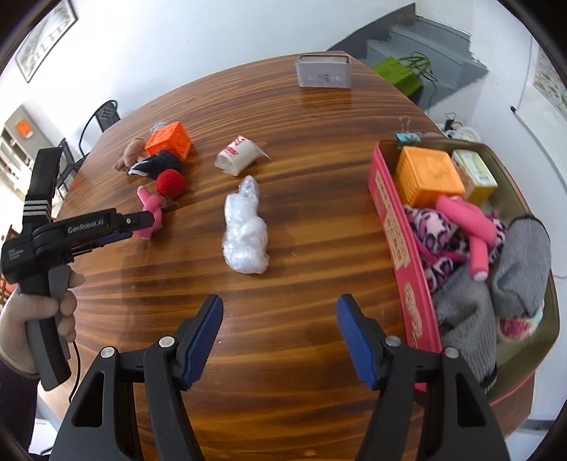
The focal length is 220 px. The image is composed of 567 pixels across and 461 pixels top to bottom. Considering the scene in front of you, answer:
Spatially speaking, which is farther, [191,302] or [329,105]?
[329,105]

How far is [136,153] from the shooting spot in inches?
12.21

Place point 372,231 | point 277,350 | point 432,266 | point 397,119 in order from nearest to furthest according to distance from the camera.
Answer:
point 432,266 → point 277,350 → point 372,231 → point 397,119

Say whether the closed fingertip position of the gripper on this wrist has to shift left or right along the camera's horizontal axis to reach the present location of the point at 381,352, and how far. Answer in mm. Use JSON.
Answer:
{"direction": "right", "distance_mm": 38}

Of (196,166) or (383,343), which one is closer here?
(383,343)

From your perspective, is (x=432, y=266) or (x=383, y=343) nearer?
(x=383, y=343)

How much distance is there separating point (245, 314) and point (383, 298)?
0.124 m

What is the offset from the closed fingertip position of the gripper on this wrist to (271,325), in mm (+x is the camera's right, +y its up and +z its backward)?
(-7, -36, -50)

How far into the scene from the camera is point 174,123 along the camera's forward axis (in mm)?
290

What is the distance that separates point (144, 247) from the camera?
0.817 ft

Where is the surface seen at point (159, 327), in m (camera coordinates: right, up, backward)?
(-0.128, -0.092, -0.195)

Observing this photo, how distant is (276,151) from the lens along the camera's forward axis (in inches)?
10.95

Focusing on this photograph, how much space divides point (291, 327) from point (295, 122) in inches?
11.50

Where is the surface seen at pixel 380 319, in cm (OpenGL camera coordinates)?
(8.6, -6.6, -16.2)

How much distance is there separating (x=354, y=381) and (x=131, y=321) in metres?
0.247

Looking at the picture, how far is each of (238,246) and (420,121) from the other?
0.351m

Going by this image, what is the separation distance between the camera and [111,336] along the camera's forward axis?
19.9 centimetres

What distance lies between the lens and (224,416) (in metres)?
0.145

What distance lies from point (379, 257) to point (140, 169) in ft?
1.024

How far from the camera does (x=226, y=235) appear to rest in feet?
0.636

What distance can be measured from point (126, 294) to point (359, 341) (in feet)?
0.884

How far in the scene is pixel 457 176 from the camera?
14.5 cm

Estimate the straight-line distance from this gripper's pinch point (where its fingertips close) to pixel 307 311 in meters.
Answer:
0.059

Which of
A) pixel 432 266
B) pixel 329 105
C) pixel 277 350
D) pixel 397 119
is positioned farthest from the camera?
pixel 329 105

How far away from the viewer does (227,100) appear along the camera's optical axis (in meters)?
0.397

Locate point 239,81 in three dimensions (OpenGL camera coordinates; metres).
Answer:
(-0.102, 0.417, -0.447)

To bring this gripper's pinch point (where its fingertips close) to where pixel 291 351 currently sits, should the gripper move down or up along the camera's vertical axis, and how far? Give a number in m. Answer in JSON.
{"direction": "down", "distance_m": 0.055}
